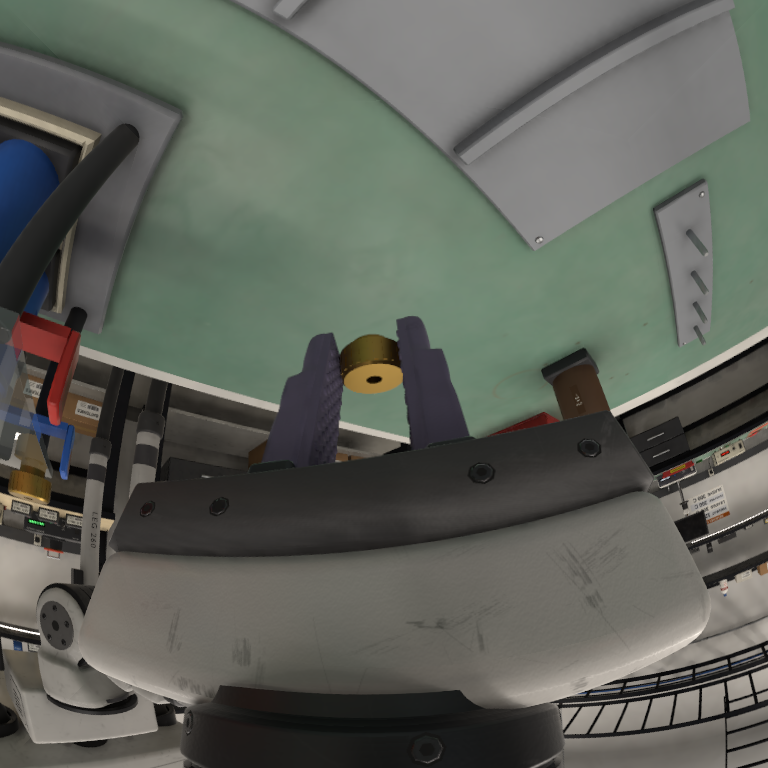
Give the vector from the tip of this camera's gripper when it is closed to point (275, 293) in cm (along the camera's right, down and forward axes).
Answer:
(-6.4, -4.2, 7.0)

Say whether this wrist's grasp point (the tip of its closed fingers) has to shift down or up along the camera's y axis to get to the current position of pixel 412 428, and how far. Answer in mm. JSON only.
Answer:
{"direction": "down", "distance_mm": 28}

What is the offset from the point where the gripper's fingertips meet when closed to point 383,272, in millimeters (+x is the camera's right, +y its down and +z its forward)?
(6, -53, 66)

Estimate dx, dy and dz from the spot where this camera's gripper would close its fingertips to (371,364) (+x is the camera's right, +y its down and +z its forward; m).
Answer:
(0.001, 0.009, -0.015)

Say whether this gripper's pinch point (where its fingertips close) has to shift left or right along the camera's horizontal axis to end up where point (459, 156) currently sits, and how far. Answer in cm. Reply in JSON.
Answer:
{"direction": "right", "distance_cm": 4.0}

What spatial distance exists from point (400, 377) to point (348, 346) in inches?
0.98

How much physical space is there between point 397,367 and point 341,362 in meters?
0.023

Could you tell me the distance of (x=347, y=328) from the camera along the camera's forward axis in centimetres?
26.4

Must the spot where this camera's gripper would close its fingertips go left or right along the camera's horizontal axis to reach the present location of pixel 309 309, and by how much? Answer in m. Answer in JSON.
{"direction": "left", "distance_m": 0.045}

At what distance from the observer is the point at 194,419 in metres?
1.778

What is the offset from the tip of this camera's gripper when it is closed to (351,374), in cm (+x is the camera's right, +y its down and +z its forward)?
(-0.7, 1.3, -1.0)

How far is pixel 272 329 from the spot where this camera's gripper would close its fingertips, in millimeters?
129

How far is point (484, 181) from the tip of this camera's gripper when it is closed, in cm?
10.4

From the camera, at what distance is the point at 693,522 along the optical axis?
1.907 m

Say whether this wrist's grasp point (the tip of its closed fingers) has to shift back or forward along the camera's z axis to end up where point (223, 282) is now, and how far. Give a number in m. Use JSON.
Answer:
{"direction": "forward", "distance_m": 0.053}

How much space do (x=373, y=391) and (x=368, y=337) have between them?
0.027 m

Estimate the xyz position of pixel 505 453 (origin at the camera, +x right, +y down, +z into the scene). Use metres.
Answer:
(0.022, 0.012, 0.061)

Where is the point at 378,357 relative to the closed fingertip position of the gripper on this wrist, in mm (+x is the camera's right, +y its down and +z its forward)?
(4, 6, -15)

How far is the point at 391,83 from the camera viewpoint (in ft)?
0.364

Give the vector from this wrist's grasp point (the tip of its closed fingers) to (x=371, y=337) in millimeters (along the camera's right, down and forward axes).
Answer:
(1, -2, -11)
